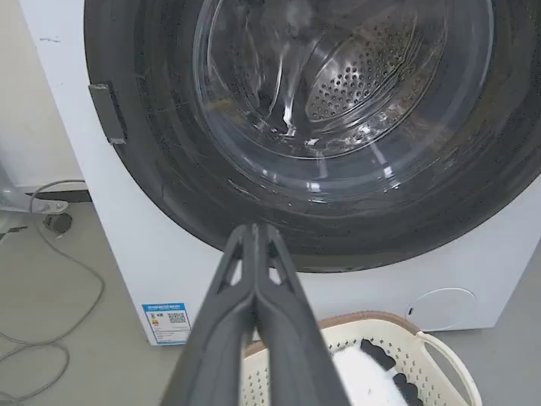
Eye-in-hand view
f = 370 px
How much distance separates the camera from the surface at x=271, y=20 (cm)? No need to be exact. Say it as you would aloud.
thirty-nine centimetres
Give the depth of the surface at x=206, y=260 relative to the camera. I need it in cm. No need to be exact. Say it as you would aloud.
fifty-three centimetres
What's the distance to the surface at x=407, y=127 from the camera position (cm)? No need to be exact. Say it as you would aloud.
forty-six centimetres
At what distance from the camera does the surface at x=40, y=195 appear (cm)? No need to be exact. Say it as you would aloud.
one hundred seven centimetres
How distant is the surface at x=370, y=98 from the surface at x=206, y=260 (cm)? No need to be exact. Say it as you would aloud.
thirty-one centimetres
